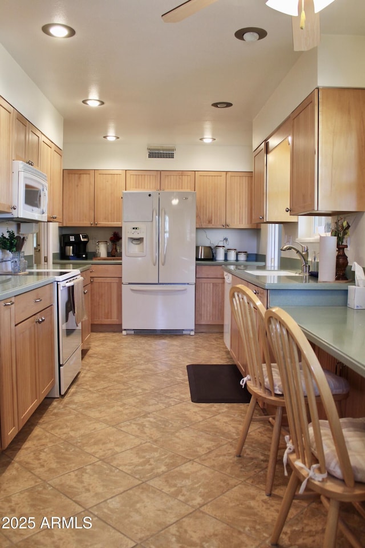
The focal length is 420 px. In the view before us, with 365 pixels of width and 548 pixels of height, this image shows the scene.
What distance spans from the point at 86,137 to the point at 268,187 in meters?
2.71

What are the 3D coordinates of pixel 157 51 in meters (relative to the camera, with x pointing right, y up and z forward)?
(-0.17, 1.52, 2.89)

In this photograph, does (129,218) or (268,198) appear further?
(129,218)

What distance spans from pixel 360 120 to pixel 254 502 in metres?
2.21

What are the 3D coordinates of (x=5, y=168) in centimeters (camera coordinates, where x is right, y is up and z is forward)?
(-122, 72, 291)

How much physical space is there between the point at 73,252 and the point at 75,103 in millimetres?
2111

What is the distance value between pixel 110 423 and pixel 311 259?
2.04 meters

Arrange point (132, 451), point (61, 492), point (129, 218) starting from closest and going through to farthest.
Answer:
point (61, 492)
point (132, 451)
point (129, 218)

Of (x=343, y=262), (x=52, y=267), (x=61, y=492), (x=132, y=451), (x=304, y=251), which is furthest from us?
(x=52, y=267)

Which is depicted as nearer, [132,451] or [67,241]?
[132,451]

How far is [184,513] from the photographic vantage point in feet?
5.66

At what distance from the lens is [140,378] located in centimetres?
351

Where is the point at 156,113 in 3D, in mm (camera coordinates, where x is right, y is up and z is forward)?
(-265, 1633, 4312)

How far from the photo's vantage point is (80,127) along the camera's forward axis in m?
4.84

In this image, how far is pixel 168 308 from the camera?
5.07 meters

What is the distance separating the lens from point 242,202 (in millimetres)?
5707

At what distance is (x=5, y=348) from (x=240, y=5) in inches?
86.9

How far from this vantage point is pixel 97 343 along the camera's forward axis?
4.71 meters

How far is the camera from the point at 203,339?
4980 mm

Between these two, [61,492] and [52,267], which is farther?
[52,267]

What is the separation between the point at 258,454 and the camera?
7.34ft

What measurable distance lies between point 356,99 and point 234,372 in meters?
2.31

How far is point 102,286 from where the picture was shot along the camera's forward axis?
522 cm
